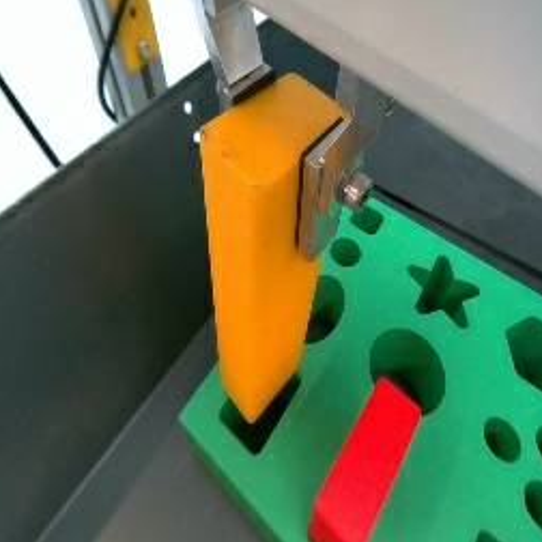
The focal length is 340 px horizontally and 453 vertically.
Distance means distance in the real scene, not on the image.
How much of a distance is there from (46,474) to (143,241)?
0.454 ft

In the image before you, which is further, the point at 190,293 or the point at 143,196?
the point at 190,293

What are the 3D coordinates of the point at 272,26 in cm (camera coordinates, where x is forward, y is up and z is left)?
(31.1, 17.1, -0.1)

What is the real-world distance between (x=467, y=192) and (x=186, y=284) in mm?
303

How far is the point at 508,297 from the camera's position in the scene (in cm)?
26.7

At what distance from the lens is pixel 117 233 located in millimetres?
238

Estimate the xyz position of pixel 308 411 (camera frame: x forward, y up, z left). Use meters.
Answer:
(0.225, -0.071, -0.025)

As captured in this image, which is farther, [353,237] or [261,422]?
[353,237]

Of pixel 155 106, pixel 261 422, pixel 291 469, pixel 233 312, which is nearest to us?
pixel 233 312

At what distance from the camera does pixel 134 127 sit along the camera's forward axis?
23.4 cm

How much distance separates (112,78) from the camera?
28.0cm

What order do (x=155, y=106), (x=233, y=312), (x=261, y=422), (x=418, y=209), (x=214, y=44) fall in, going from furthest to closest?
1. (x=418, y=209)
2. (x=261, y=422)
3. (x=155, y=106)
4. (x=233, y=312)
5. (x=214, y=44)

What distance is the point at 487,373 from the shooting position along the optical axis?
0.236 m

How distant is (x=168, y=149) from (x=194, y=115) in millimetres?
32

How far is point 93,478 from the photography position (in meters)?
0.252

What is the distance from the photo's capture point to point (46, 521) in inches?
9.23

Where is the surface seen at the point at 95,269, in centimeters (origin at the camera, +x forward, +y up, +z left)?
(23.1, 0.1, 12.2)

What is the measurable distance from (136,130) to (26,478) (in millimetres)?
192

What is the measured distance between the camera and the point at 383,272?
28.3cm

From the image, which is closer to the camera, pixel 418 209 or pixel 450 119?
pixel 450 119

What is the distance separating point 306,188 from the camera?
0.394 feet

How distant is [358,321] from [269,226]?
157 millimetres

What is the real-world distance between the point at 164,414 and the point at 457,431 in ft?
0.713
